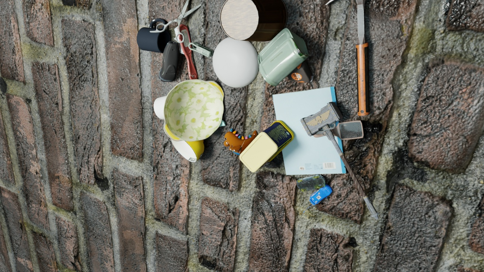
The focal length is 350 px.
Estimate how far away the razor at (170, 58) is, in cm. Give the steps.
Edge pixels: (173, 41), (166, 81)
Actual size across the line of sight ≈ 12.8 cm
Size in the image = √((173 − 166)² + (81 − 41)²) = 41 px
Depth = focal length × actual size ÷ size in the image = 350 × 12.8 ÷ 41 = 109.3 cm
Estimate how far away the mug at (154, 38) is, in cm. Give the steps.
Edge pixels: (156, 18), (156, 52)
Actual size across the line of sight ≈ 10.5 cm
Size in the image = 52 − 18 = 34 px
Depth = focal length × actual size ÷ size in the image = 350 × 10.5 ÷ 34 = 108.1 cm
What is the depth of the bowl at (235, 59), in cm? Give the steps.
Edge pixels: (235, 39), (235, 87)
Actual size across the line of sight ≈ 14.0 cm
Size in the image = 87 − 39 = 48 px
Depth = focal length × actual size ÷ size in the image = 350 × 14.0 ÷ 48 = 102.1 cm
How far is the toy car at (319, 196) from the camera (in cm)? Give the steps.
Edge pixels: (310, 202), (331, 187)
Actual size across the line of sight ≈ 7.5 cm
Size in the image = √((331 − 310)² + (202 − 187)²) = 26 px
Depth = focal length × actual size ÷ size in the image = 350 × 7.5 ÷ 26 = 101.0 cm
